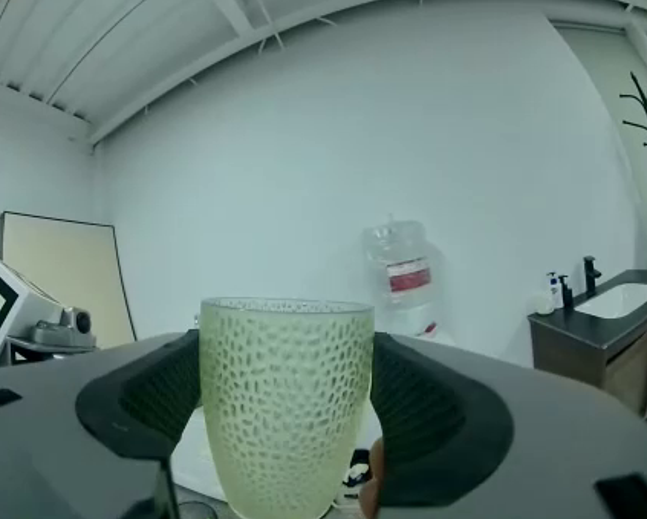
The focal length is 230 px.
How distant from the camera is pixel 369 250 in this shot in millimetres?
902

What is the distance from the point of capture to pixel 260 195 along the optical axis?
1.164 metres

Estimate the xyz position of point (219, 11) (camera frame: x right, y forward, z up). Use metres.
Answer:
(-0.574, 0.825, 1.509)

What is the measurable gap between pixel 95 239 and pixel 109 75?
50.20 inches

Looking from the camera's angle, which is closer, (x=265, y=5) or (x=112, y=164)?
(x=265, y=5)

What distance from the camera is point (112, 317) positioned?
1.203 m

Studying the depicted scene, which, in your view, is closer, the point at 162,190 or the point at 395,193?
the point at 395,193

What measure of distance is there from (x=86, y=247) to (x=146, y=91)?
4.144 ft

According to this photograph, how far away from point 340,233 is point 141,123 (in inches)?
72.78

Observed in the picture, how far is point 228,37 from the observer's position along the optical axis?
983 mm

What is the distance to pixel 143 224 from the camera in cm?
130.5

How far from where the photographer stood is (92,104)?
1.053 metres

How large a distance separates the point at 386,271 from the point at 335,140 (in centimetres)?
71.2

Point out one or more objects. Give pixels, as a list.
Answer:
- cup (288,409)

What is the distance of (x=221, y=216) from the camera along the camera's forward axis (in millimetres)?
1205

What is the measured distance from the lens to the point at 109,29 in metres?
0.589

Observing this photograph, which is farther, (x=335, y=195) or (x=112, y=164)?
(x=112, y=164)

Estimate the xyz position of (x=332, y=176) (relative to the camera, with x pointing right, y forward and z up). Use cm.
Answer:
(5.4, 110.5, 40.7)
